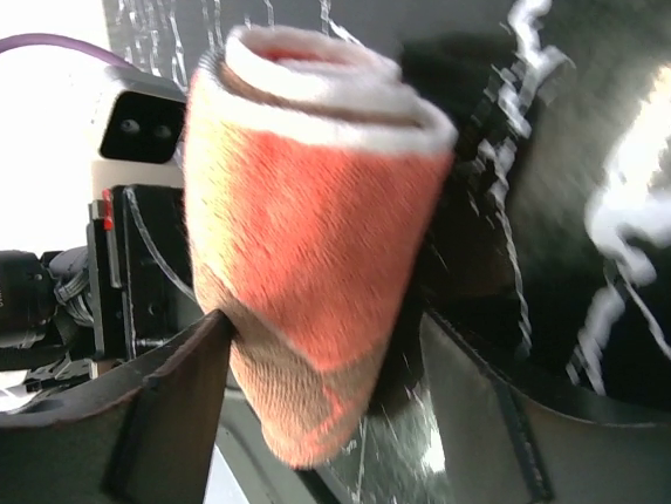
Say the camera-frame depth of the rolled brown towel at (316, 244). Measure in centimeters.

I'd say 11.8cm.

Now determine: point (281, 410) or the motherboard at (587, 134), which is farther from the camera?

I don't see the motherboard anywhere in the frame.

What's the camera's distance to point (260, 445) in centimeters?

Depth: 33.7cm.

